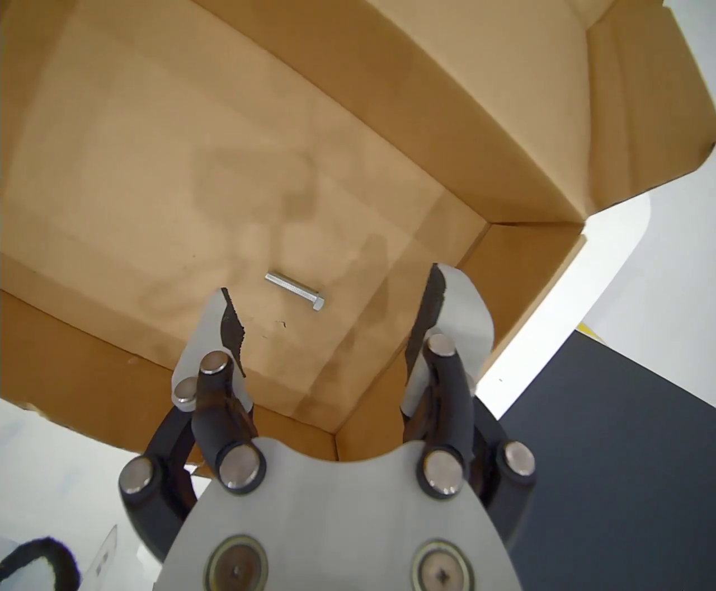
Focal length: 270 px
1. What's the depth of the point at column 361, row 318 in this frame, in centimeters? Number only.
19.0
2. What's the depth of the bolt @ column 295, row 291 in this frame, in centimeters? Number only.
17.0
3. What's the depth of the point at column 499, row 339 in this frame, in centimeters? Number only.
13.4
4. What's the depth of the point at column 616, row 369 in this frame, in centimeters? Number only.
63.0
5. What's the depth of the point at column 604, row 256 in this frame, in centimeters? Number only.
20.2
